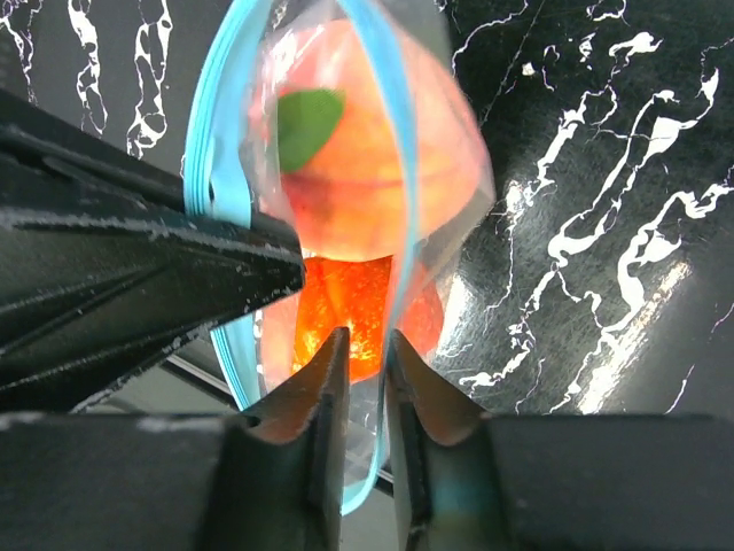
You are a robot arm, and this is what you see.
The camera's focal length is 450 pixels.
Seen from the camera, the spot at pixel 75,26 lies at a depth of 30.0 cm.
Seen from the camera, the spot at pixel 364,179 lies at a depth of 14.9 cm.
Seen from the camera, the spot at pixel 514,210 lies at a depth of 26.5 cm.
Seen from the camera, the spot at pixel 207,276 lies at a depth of 9.1 cm.
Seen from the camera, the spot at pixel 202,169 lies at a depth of 9.2 cm.
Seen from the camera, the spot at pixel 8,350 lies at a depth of 7.8 cm.
